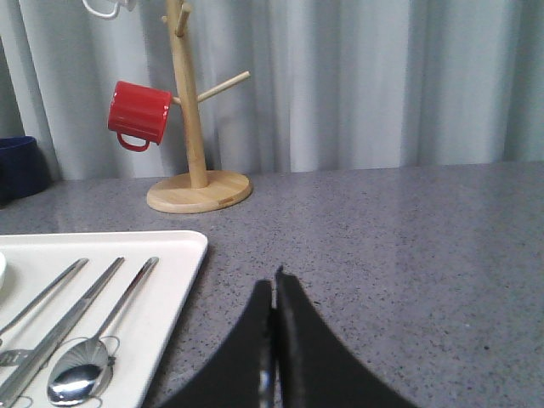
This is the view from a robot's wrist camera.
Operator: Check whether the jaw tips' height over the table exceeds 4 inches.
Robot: yes
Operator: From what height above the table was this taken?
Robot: 8.5 inches
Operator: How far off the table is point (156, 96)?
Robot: 5.7 inches
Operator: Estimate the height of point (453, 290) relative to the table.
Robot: 0.0 inches
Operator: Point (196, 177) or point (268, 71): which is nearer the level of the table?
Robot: point (196, 177)
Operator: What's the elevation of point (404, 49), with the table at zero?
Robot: 6.9 inches
